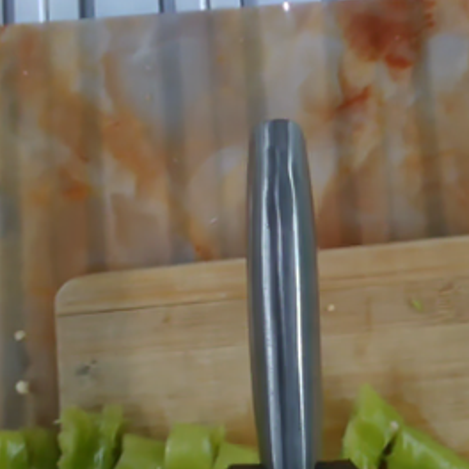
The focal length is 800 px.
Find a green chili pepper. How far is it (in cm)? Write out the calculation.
Position in the image: (87, 430)
Endpoints: (59, 460), (114, 464)
Span in the image = sqrt((114 - 59)^2 + (464 - 460)^2) = 55 px
Physical span: about 2.3 cm
Depth = focal length * physical span / span in the image = 800 * 2.3 / 55 = 33.5 cm
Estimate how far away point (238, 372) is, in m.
0.35
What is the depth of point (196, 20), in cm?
39.7
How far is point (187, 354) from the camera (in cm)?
35.6
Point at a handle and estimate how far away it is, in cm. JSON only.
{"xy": [281, 386], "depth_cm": 14.9}
